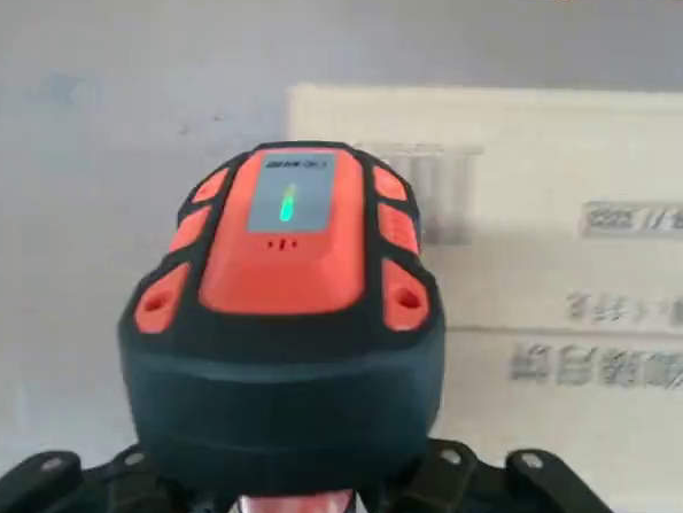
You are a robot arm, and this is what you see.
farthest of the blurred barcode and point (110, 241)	Point (110, 241)
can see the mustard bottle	N
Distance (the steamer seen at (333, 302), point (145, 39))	Not in the image
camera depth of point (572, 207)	19.1 cm
